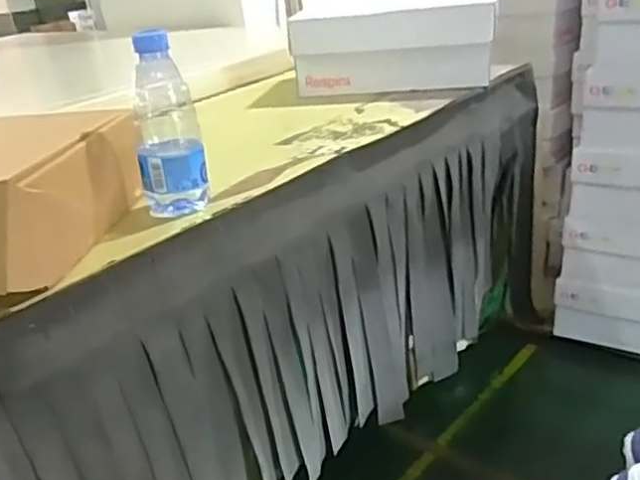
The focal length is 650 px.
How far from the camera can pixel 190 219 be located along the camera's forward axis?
0.641m

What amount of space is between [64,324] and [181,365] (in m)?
0.137

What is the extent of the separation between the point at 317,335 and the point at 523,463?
713mm

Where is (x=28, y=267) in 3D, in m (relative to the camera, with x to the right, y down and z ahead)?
(-0.228, 0.023, 0.506)

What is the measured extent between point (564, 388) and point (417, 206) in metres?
0.562

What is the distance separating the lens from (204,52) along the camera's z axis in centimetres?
197.4

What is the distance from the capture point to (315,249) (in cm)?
77.3

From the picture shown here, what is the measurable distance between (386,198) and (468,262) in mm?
303

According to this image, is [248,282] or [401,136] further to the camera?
[401,136]

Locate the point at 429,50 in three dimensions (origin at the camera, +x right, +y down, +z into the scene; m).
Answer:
(0.161, -0.271, 1.046)

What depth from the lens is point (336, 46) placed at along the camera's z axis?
3.551 feet

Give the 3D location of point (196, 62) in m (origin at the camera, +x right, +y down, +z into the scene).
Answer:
(-0.354, -0.485, 1.958)

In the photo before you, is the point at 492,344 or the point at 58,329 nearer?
the point at 58,329

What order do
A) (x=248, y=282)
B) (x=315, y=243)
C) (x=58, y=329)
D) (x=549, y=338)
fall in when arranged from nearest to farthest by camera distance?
1. (x=58, y=329)
2. (x=248, y=282)
3. (x=315, y=243)
4. (x=549, y=338)

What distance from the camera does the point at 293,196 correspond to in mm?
735

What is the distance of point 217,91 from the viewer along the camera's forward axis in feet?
4.132

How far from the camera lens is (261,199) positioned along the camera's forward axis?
70.0 cm

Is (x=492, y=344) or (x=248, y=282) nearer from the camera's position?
(x=248, y=282)

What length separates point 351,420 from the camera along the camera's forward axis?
0.896 metres

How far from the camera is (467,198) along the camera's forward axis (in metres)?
1.073

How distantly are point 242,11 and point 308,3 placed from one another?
235 mm

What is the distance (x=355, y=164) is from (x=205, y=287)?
26.1 cm

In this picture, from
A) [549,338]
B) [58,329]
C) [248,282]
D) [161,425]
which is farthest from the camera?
[549,338]
